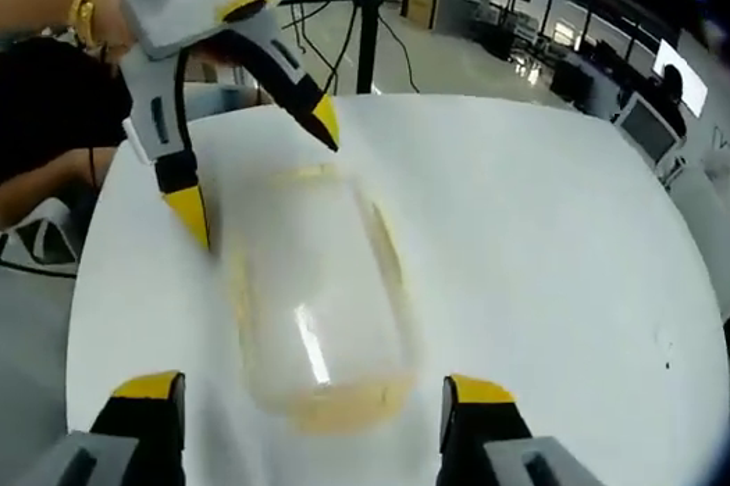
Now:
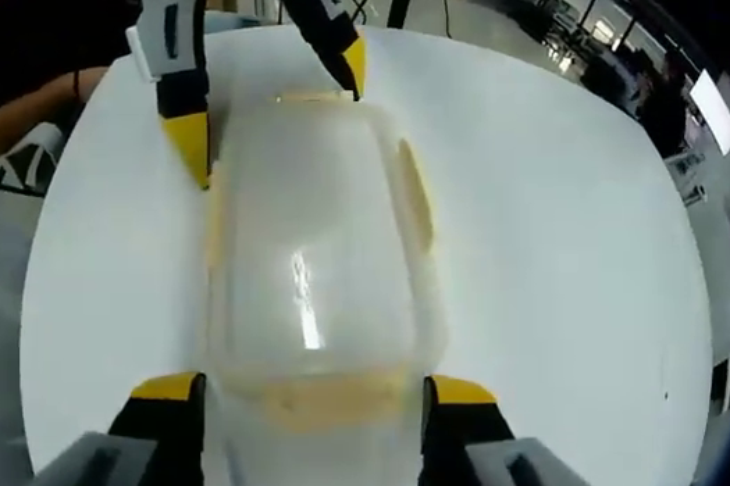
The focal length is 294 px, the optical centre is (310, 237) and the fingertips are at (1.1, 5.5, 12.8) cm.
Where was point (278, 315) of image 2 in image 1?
[293, 348]
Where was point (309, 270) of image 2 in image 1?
[312, 309]
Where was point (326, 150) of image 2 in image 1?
[310, 207]
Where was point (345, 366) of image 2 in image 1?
[348, 382]
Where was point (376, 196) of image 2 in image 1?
[358, 244]
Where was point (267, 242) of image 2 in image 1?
[275, 290]
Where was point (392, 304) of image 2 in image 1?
[379, 329]
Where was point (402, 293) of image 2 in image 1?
[386, 320]
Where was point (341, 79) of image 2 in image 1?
[316, 133]
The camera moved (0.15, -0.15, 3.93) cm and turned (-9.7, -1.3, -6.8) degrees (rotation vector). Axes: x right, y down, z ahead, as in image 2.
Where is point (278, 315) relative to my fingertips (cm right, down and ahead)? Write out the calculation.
Same point in image 1: (293, 348)
Lens distortion: too large to triangulate
Depth by eye: about 13.6 cm
Right of the camera: about -1.5 cm
Down from the camera: about 3.8 cm
From the fingertips = (right, down, depth) - fingertips = (-1.5, 3.8, 13.6) - (1.1, 5.5, 12.8) = (-2.6, -1.7, 0.8) cm
Between the fingers? maybe
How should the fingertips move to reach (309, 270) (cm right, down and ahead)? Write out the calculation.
Same point in image 1: (312, 309)
Lens distortion: too large to triangulate
Depth by eye: about 14.6 cm
Right of the camera = (x - centre x) * depth / focal length = (309 - 310) * 14.6 / 294 = 0.0 cm
Down from the camera = (y - centre y) * depth / focal length = (270 - 237) * 14.6 / 294 = 1.6 cm
From the fingertips = (right, down, depth) - fingertips = (0.0, 1.6, 14.6) - (1.1, 5.5, 12.8) = (-1.1, -3.9, 1.8) cm
Between the fingers? no
